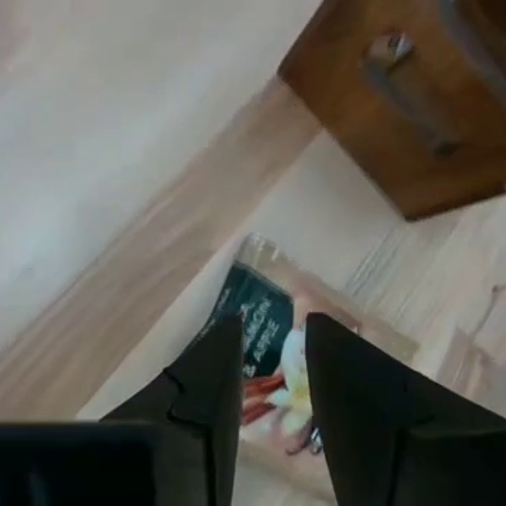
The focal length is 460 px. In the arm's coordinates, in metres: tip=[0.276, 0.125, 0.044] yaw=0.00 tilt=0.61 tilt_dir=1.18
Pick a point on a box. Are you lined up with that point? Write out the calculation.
Box: at (260, 312)
Where the gripper would land, going straight down: (230, 343)
Gap right in the image: about 0.009 m
Gap up in the image: about 0.010 m
Image right, in the arm's axes = (cos(yaw), sin(yaw)) = (cos(0.00), sin(0.00)) = (1.000, 0.000)
Image up, in the arm's axes = (-sin(yaw), cos(yaw)) = (0.000, 1.000)
Move = gap right * image right + gap up * image up = 0.009 * (1.000, 0.000) + 0.010 * (0.000, 1.000) = (0.009, 0.010) m
Target = tip + move = (0.276, 0.125) + (0.009, 0.010) = (0.285, 0.135) m
Distance to move = sqrt(0.009^2 + 0.010^2) = 0.013 m
Lined up (within 0.02 m)? 0.013 < 0.02, so yes
